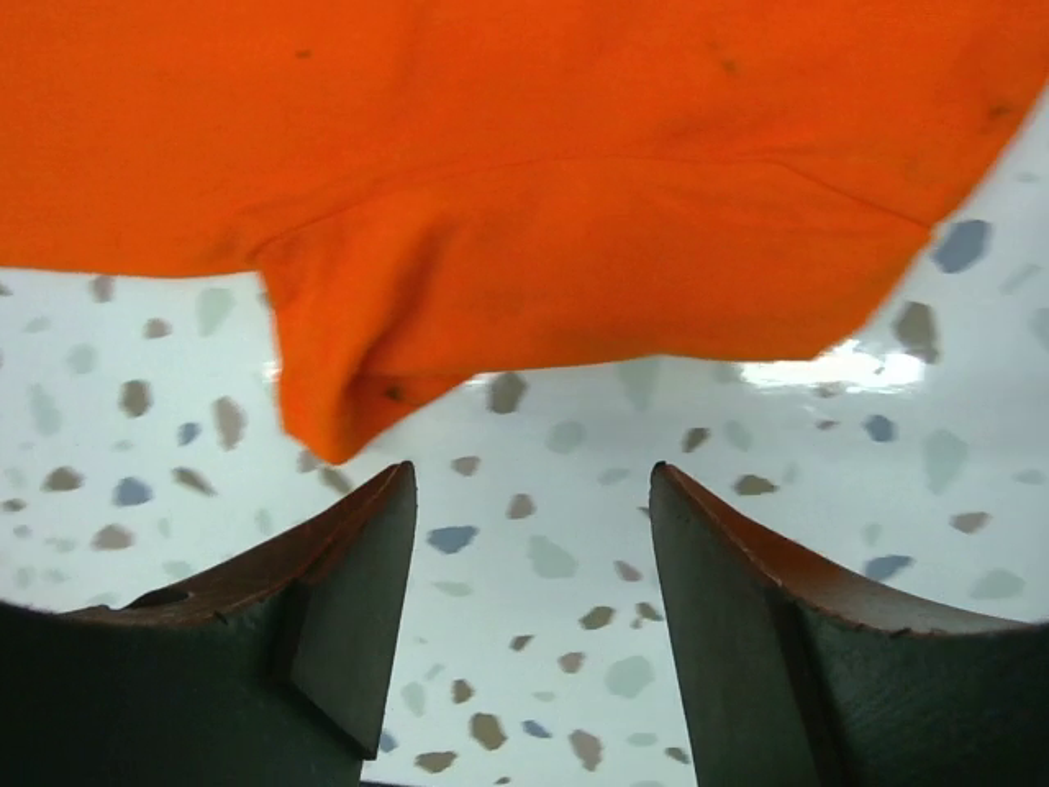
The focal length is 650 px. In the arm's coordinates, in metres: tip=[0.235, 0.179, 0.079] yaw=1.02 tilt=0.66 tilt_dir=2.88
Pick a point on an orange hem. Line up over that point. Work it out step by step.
Orange hem: at (541, 164)
Where the gripper would land: (579, 405)
Error right in the image ~ -0.010 m
Error up in the image ~ 0.076 m
Image right, in the arm's axes = (cos(yaw), sin(yaw)) = (cos(1.02), sin(1.02)) = (0.523, 0.852)
Image up, in the arm's axes = (-sin(yaw), cos(yaw)) = (-0.852, 0.523)
Move = error right * image right + error up * image up = -0.010 * (0.523, 0.852) + 0.076 * (-0.852, 0.523) = (-0.070, 0.031) m
New position = tip + move = (0.235, 0.179) + (-0.070, 0.031) = (0.165, 0.210) m
Length of the move = sqrt((-0.070)**2 + 0.031**2) = 0.077 m
Already lined up (within 0.02 m)? 0.077 >= 0.02, so no
